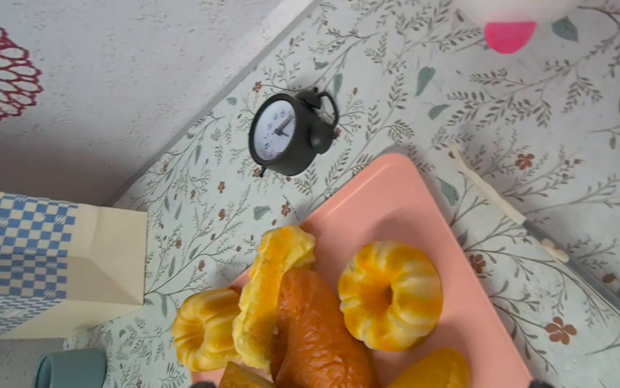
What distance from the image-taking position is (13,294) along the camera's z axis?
527mm

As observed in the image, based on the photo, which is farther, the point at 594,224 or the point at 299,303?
the point at 299,303

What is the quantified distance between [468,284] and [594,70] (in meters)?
0.191

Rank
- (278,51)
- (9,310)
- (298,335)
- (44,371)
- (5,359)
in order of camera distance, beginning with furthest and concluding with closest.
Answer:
(5,359) > (44,371) > (9,310) > (278,51) > (298,335)

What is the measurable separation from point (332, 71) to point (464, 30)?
0.168 meters

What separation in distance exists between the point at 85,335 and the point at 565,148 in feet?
2.731

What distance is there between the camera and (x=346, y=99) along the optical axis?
1.405 ft

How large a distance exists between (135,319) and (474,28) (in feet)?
2.086

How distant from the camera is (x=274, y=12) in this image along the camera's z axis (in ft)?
1.824

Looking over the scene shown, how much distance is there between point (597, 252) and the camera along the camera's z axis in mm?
227

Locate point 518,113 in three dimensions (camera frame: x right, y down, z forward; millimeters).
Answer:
(182, -66, 286)

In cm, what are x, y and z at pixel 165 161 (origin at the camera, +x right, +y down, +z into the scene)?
(-24.5, -5.3, 68.9)

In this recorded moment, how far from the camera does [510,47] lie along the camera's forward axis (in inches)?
10.06

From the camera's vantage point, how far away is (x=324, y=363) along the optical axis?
0.304m

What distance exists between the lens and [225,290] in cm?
46.3

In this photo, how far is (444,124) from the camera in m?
0.332

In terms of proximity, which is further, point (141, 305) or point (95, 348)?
point (95, 348)

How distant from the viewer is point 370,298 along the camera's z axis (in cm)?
30.6

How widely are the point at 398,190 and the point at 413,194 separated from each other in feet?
0.059

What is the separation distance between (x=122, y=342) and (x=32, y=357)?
12.02 inches

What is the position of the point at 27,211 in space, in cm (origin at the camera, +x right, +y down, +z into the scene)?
(-38.0, 2.4, 57.6)

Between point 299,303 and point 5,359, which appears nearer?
point 299,303

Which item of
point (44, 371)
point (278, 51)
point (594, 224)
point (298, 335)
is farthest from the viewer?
point (44, 371)
